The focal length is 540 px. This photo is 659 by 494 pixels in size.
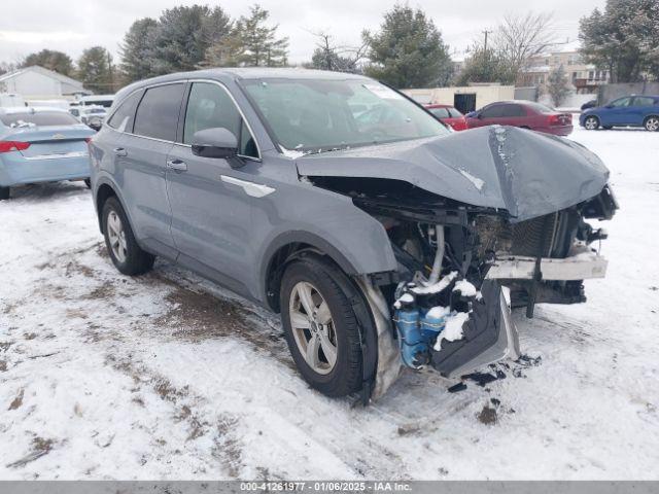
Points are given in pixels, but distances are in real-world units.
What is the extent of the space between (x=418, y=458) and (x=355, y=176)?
1.47 m

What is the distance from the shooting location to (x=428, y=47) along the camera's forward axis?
35250 millimetres

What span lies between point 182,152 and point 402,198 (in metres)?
2.01

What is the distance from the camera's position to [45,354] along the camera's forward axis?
150 inches

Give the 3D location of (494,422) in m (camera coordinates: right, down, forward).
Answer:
(0.91, 0.97, 2.96)

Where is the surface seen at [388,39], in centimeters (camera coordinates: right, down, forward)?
(388, -1360, 3512)

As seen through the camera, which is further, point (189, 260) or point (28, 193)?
point (28, 193)

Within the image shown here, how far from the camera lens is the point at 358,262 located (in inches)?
108

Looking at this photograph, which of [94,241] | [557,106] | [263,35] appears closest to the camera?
[94,241]

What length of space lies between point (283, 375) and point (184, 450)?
85cm

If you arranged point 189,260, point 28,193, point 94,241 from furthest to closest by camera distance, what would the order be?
point 28,193
point 94,241
point 189,260

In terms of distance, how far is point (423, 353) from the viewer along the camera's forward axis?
2.79 meters

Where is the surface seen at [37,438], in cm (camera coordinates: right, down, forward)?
(-157, 104, 289)

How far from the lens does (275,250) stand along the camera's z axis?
10.8 feet

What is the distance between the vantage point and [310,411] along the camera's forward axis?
10.2 ft

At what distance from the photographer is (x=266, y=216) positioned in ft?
10.9

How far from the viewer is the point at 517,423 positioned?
2947 millimetres

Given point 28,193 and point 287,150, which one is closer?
point 287,150

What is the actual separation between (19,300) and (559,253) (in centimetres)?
463

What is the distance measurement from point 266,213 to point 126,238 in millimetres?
2542

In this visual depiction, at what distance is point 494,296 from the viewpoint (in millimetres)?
2891

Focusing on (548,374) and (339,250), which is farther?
(548,374)

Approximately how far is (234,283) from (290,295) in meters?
0.69
